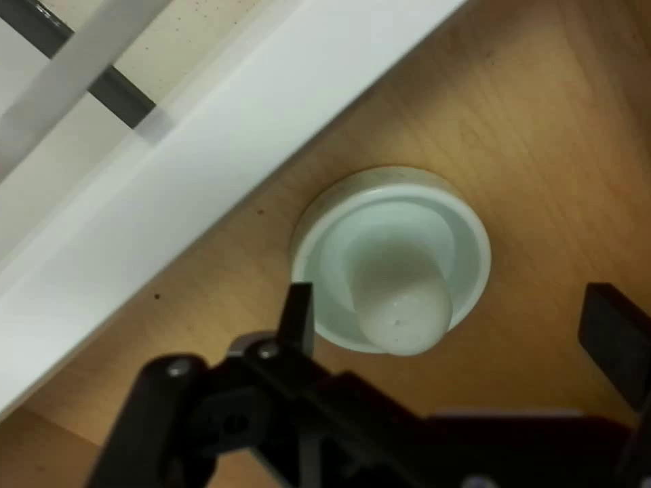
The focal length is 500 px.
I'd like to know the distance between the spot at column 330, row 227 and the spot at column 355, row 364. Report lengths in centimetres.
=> 10.9cm.
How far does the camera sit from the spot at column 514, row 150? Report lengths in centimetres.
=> 24.1cm.
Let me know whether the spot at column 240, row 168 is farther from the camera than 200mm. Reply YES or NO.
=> NO.
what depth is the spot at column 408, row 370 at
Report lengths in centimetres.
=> 31.1cm.
